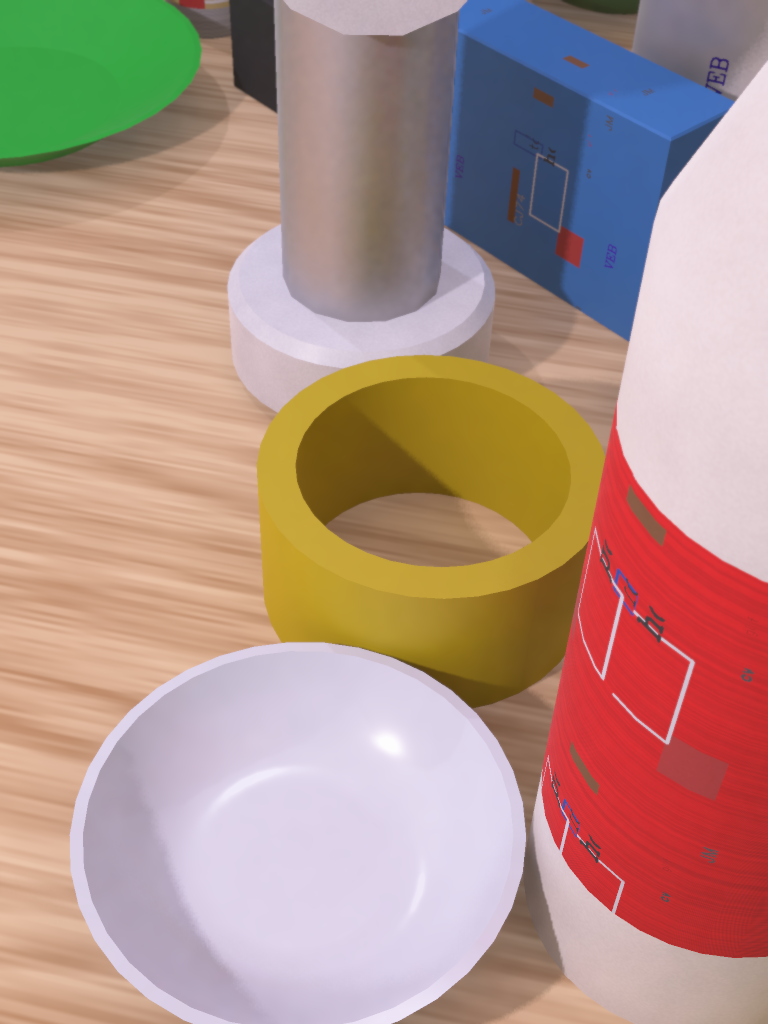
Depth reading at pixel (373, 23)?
roughly 34.4 centimetres
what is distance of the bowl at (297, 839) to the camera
roughly 32.8 centimetres
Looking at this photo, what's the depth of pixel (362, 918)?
roughly 31.3 centimetres
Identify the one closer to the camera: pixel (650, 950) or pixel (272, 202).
pixel (650, 950)
